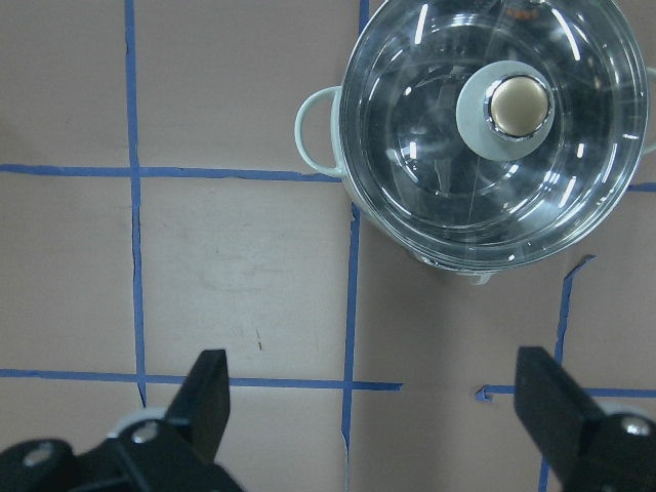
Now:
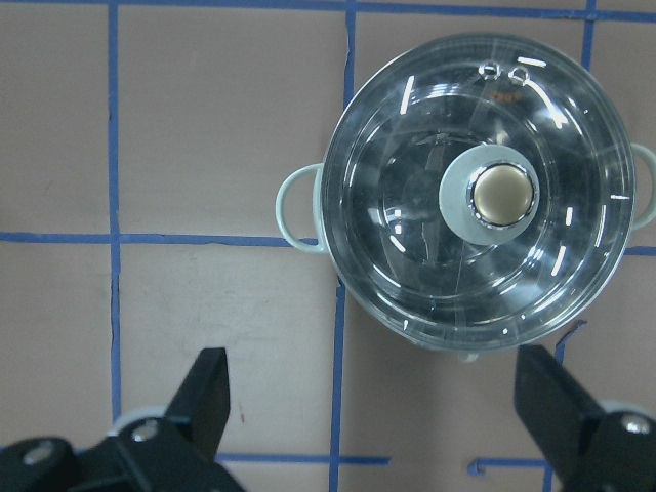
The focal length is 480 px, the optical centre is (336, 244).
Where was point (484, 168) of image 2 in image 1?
[500, 81]
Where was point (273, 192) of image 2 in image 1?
[290, 122]
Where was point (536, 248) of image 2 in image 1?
[552, 172]
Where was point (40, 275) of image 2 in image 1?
[63, 208]
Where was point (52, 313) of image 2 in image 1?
[76, 245]
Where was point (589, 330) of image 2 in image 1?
[597, 265]
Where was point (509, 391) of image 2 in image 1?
[517, 320]
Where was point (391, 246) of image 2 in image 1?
[404, 177]
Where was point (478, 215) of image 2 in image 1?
[495, 127]
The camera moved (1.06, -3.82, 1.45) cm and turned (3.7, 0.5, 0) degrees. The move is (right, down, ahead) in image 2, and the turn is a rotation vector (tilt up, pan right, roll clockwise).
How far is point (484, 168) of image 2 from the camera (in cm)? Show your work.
Same point in image 1: (500, 81)
Lens distortion: small
With the camera's turn undone = (500, 81) rotated by (-3.7, -0.5, 0) degrees = (492, 115)
Shift in y = 115 - 168 = -53 px
Pixels from centre = 115 - 244 = -129 px
Depth = (focal length × move down - pixels from centre × move ahead) / shift = (480 × (-3.82) - (-129) × 1.45) / (-53) = (-1833.6 - (-187.05)) / (-53) = -1646.55 / (-53) = 31.1 cm
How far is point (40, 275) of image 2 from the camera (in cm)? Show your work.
Same point in image 1: (63, 208)
Lens distortion: small
With the camera's turn undone = (63, 208) rotated by (-3.7, -0.5, 0) degrees = (58, 239)
Shift in y = 239 - 275 = -36 px
Pixels from centre = 239 - 244 = -5 px
Depth = (focal length × move down - pixels from centre × move ahead) / shift = (480 × (-3.82) - (-5) × 1.45) / (-36) = (-1833.6 - (-7.25)) / (-36) = -1826.35 / (-36) = 50.7 cm
